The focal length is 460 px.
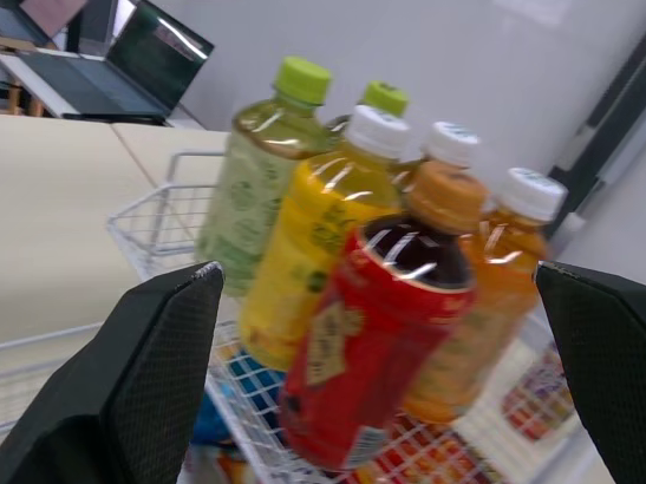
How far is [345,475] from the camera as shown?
286 mm

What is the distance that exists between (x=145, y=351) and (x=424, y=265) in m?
0.142

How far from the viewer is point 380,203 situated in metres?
0.241

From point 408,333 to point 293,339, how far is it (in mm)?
100

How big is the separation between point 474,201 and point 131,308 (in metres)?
0.163

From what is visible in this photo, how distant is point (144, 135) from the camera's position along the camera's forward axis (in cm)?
78.4

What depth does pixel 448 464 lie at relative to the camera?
30.5 cm

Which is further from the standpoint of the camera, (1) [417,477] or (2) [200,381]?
(1) [417,477]

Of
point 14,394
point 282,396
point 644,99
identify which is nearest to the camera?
point 282,396

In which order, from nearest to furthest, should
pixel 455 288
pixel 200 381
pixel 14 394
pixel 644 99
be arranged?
pixel 200 381 → pixel 455 288 → pixel 14 394 → pixel 644 99

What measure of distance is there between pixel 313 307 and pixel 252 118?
12.2 centimetres

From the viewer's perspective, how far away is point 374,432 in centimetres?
22.9

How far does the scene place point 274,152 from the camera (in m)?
0.278

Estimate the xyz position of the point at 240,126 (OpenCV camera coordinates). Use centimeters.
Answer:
(-5.1, -7.1, 28.5)

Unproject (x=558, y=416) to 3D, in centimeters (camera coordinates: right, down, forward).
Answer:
(26.4, 19.6, 50.4)

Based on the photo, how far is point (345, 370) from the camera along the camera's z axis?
20.8 cm

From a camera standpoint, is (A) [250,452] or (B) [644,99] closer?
(A) [250,452]

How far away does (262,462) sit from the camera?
0.204 m

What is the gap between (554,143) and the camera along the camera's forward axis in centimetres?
77.0

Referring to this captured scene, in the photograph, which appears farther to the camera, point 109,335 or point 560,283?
point 560,283

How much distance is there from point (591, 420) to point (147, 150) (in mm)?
758

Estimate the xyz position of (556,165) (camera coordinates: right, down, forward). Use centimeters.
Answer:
(39.7, -12.9, 75.7)

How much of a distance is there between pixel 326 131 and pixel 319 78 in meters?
0.033
